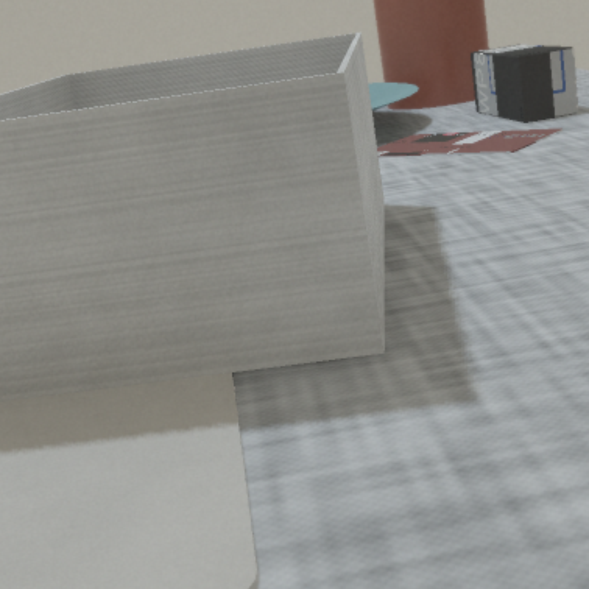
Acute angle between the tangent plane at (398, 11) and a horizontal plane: 90°
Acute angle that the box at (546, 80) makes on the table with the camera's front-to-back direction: 9°
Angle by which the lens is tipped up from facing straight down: 75°
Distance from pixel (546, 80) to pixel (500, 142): 7 cm
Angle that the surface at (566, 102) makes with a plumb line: 0°
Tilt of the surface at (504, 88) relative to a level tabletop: 90°
